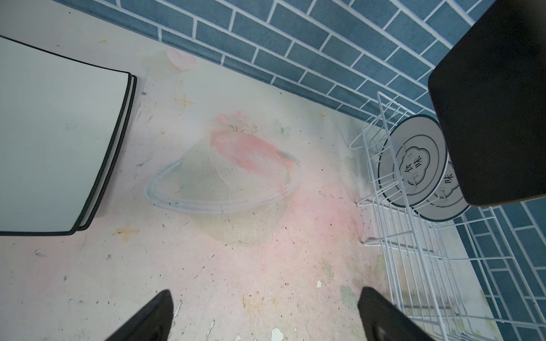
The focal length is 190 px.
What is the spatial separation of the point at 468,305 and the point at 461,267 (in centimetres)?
8.6

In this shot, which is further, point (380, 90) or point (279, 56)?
point (380, 90)

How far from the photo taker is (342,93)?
0.515 m

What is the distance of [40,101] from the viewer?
0.246m

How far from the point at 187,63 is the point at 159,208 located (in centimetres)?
27.2

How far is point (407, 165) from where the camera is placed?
0.415 meters

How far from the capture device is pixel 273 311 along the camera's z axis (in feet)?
0.889

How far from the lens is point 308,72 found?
460 millimetres

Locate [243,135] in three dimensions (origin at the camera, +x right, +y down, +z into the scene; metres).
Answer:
(-0.043, -0.090, 0.362)

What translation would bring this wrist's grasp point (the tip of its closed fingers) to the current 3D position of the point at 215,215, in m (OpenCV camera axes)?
(-0.074, -0.010, 0.191)

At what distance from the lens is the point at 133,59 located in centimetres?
32.3

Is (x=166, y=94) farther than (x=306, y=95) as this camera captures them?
No

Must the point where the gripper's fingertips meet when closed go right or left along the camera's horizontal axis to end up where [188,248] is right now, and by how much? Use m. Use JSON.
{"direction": "left", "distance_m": 0.101}

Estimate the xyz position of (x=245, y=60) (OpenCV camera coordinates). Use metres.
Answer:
(-0.045, -0.263, 0.429)

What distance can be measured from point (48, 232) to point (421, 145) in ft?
1.873

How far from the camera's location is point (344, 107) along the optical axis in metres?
0.562

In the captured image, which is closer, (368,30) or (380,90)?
(368,30)

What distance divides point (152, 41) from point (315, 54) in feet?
1.069

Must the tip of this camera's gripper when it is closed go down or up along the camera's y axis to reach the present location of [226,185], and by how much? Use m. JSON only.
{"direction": "up", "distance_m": 0.051}

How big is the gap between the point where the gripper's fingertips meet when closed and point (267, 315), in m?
0.207

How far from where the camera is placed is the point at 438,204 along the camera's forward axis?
16.90 inches

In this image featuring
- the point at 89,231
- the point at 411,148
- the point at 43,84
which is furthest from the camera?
the point at 411,148

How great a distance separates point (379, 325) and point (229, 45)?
47.5 centimetres

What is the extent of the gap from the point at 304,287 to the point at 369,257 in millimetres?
169

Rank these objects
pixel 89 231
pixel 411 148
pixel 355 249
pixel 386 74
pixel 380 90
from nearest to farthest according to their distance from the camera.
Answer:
pixel 89 231 → pixel 355 249 → pixel 411 148 → pixel 386 74 → pixel 380 90

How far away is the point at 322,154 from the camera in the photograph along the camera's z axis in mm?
438

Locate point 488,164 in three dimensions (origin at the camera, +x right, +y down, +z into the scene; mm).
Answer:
(253, -24, 217)
